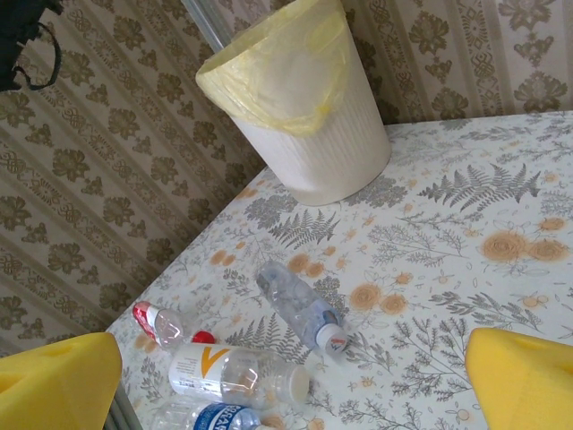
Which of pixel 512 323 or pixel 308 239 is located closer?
pixel 512 323

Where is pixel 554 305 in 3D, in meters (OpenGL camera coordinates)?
(0.253, -0.086, -0.329)

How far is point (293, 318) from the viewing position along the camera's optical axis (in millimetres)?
442

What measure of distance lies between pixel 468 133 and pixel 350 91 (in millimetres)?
223

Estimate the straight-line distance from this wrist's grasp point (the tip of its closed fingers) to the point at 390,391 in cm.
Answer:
31.0

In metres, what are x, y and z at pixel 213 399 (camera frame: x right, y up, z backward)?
(-0.087, -0.213, -0.400)

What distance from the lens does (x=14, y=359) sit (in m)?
0.075

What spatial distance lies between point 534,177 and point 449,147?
0.160 metres

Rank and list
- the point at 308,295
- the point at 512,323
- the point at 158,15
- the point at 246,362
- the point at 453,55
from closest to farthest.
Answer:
the point at 512,323 < the point at 246,362 < the point at 308,295 < the point at 453,55 < the point at 158,15

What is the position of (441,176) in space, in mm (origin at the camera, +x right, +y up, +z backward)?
(239, 61, -546)

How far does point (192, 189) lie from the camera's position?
88.7 cm

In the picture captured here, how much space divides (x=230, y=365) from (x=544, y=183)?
17.53 inches

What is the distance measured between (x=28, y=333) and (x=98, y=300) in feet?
0.447

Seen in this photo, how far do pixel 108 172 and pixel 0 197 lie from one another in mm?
194

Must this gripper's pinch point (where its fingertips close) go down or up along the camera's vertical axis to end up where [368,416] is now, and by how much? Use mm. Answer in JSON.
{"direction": "down", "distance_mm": 164}

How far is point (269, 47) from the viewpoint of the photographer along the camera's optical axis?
1.518 feet

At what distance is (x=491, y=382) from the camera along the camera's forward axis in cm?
8.3

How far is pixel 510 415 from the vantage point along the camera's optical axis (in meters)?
0.077

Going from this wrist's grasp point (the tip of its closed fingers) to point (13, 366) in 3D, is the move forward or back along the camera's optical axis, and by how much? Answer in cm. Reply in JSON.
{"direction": "back", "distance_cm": 2.2}

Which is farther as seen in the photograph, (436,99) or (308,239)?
(436,99)

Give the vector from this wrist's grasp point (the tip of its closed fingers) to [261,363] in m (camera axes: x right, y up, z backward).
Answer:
(-0.032, -0.133, -0.304)

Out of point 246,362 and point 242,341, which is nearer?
point 246,362

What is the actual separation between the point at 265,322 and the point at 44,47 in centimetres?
66.0

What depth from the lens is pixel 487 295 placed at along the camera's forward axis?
0.370 metres

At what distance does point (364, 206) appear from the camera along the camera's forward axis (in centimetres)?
58.9

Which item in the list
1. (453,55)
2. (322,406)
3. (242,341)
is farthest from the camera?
(453,55)

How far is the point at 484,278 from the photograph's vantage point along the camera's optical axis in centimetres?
38.6
